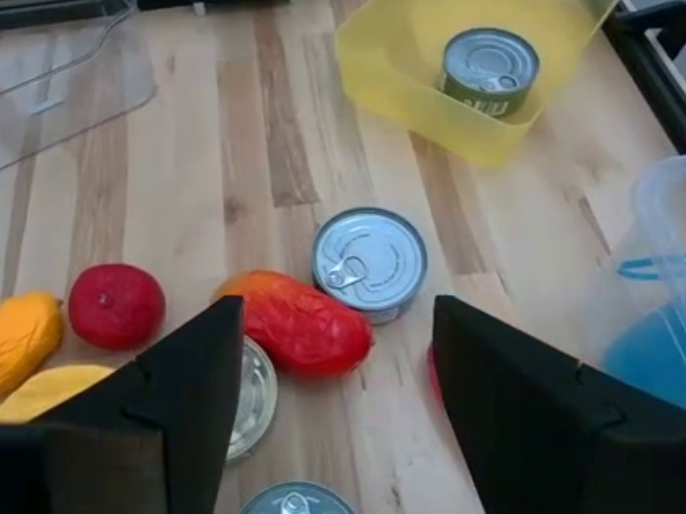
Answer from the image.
Q: how much do we shift the wrist sideways to center the fingers on the cans located at 373,263
A: Taken left-right from the claw, the cans located at 373,263 is located 5.2 cm right.
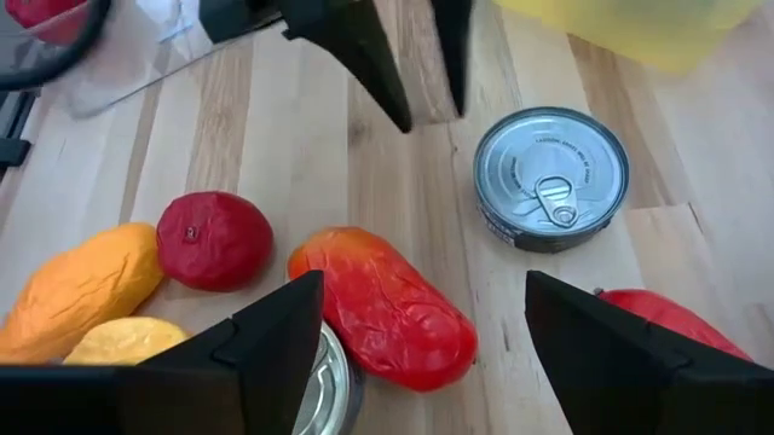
Q: how much do we shift the wrist sideways to center the fingers on the can located at 549,175
A: Taken left-right from the claw, the can located at 549,175 is located 8.1 cm right.
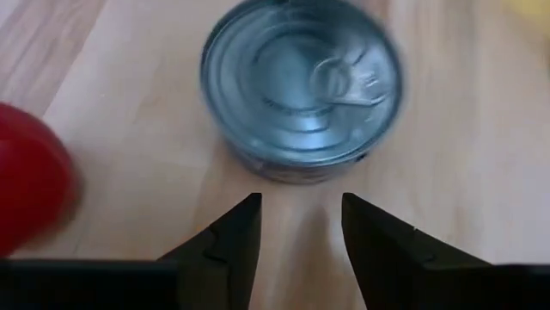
Q: how much do we shift the wrist sideways to center the fingers on the red fruit located at 26,172
A: Taken left-right from the claw, the red fruit located at 26,172 is located 9.4 cm left.
